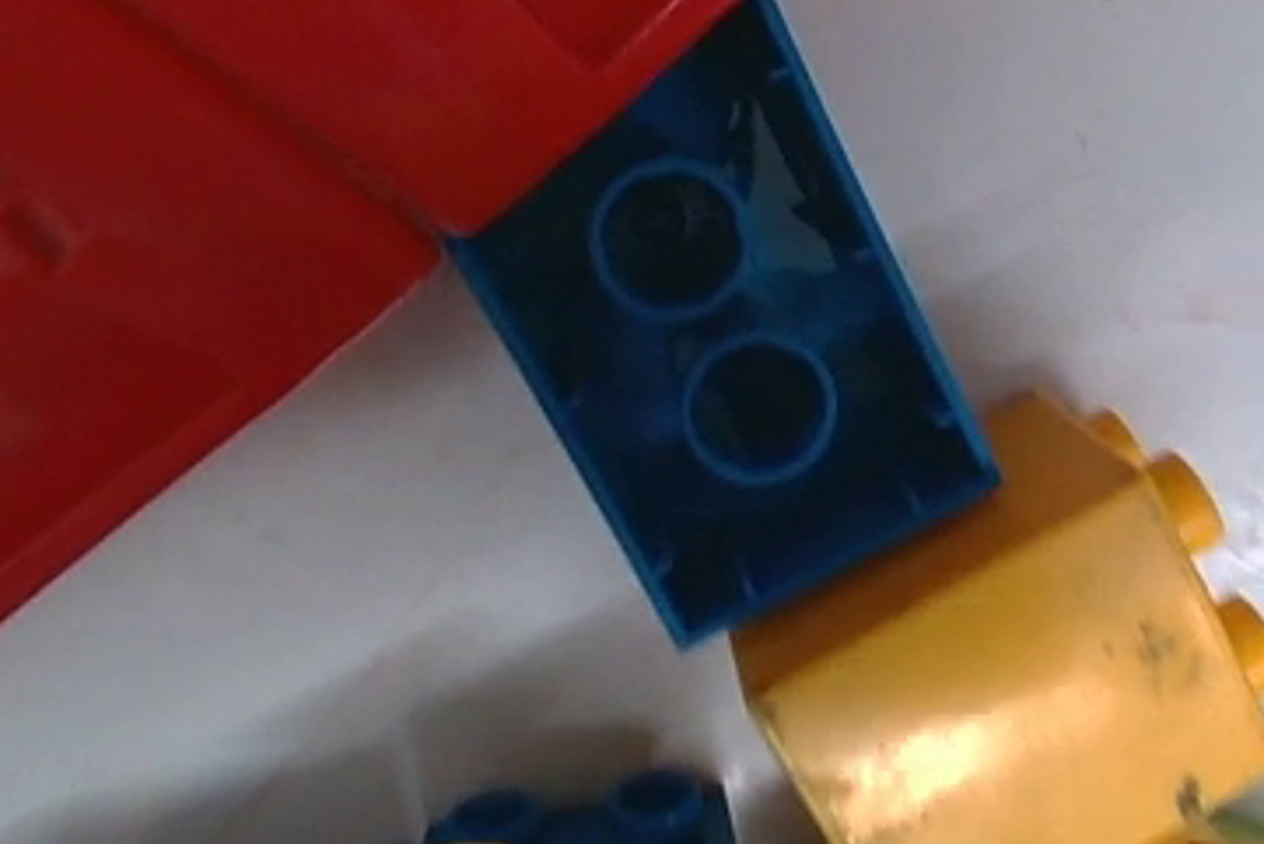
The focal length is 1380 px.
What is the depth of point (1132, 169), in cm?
13.9
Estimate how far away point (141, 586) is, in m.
0.132
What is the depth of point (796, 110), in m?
0.108
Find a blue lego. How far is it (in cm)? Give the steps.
Location: (695, 292)
Opposite edges: (549, 413), (880, 238)
Size in the image = √((880 − 549)² + (413 − 238)²) = 374 px
Real size ≈ 3.0 cm
Depth = focal length × real size ÷ size in the image = 1380 × 3.0 ÷ 374 = 11.1 cm
